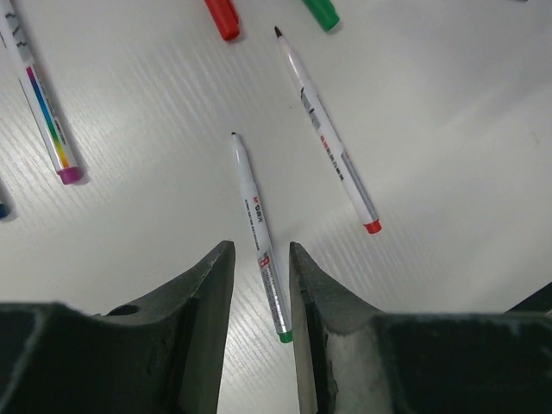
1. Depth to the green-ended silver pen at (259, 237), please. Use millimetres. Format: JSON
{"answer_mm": 200}
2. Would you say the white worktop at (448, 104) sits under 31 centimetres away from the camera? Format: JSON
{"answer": true}
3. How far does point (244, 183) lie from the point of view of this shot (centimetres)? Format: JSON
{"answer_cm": 19.7}
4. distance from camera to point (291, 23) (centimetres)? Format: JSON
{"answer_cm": 19.7}
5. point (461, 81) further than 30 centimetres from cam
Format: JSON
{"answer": false}
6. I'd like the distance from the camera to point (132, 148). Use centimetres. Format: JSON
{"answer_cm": 19.1}
